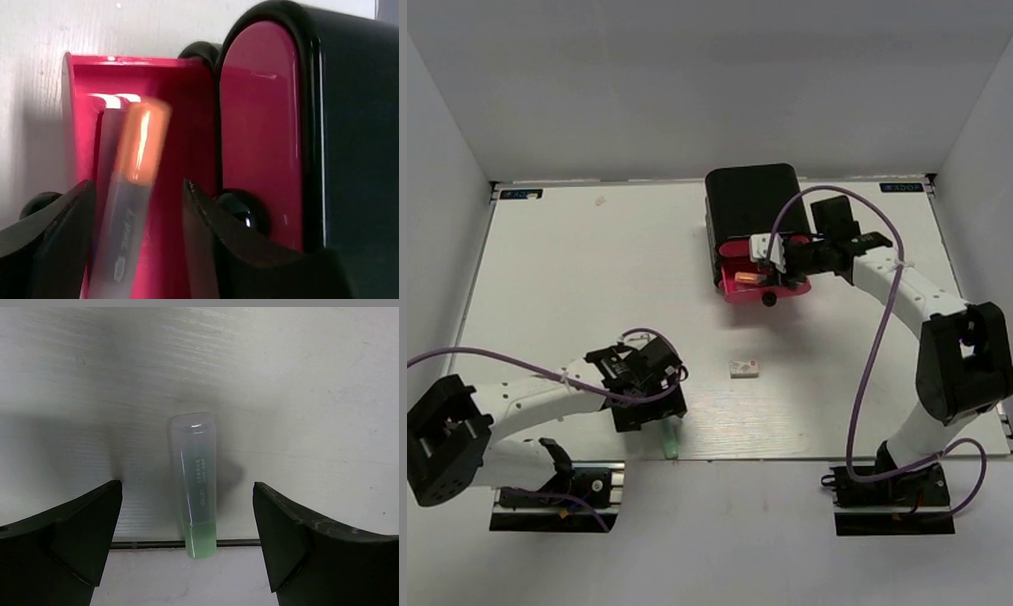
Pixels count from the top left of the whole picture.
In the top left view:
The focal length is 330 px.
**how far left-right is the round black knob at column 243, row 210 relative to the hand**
I'd say 4.4 cm to the right.

